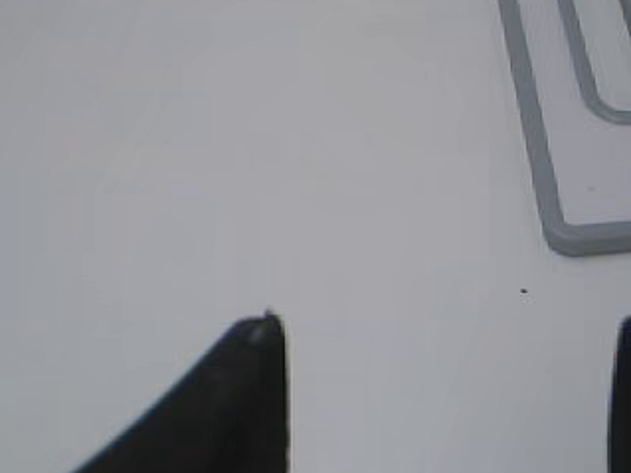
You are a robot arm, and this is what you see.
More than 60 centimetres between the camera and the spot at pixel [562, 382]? no
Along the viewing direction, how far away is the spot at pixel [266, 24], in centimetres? 47.9 centimetres or so.
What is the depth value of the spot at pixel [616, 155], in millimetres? It's about 400 millimetres away.
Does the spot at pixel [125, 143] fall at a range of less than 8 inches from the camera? no
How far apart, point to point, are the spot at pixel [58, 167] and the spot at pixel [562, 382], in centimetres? Looks like 23.8 centimetres.
